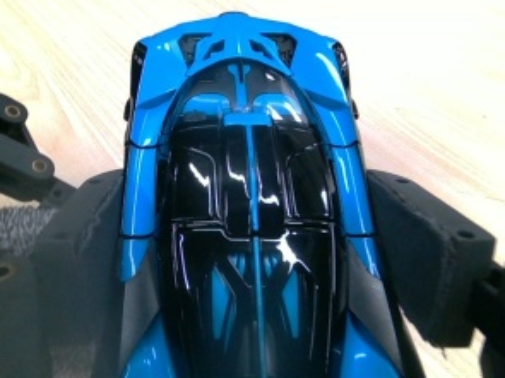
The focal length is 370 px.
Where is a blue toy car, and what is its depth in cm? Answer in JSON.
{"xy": [247, 214], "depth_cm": 7.7}
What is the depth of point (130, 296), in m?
0.07
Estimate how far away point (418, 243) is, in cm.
7.2
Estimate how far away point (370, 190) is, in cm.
8.7
